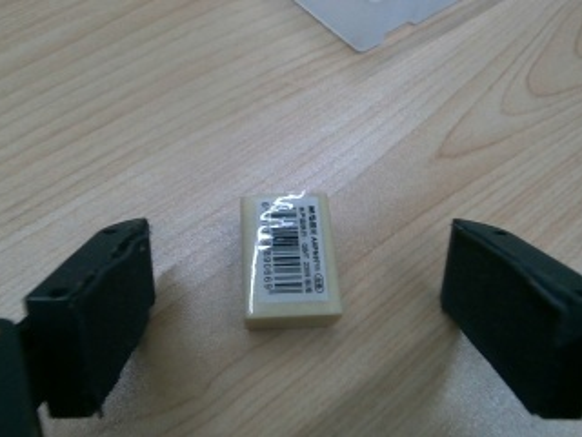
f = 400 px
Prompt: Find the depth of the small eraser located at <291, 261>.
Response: ~95 mm

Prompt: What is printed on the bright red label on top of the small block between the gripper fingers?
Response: The label is white, not red; it has a barcode and small text.

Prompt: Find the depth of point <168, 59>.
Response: ~141 mm

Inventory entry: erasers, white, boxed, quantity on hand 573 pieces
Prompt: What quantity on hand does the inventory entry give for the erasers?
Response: The entry gives 573 pieces on hand.

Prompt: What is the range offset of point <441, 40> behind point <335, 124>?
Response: ~22 mm

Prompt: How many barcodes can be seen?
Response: One.

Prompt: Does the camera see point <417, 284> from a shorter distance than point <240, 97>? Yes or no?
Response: yes

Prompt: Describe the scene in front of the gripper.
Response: A small cream-colored block with a barcode label sits on a light wood-grain surface, between two dark gripper fingers. Part of a pale, flat item shows at the top edge of the view.

